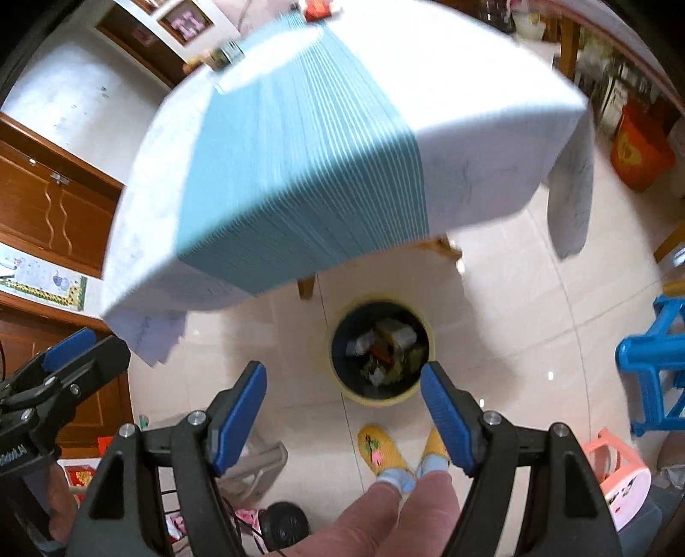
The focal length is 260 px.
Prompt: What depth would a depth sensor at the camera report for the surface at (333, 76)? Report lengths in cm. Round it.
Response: About 19 centimetres.

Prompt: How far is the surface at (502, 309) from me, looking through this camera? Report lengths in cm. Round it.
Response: Maybe 66 centimetres.

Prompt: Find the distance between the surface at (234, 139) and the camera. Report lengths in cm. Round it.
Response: 22 centimetres, roughly.

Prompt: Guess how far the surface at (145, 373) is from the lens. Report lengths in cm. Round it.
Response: Around 117 centimetres.

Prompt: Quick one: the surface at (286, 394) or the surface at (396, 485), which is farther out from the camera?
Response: The surface at (286, 394) is farther.

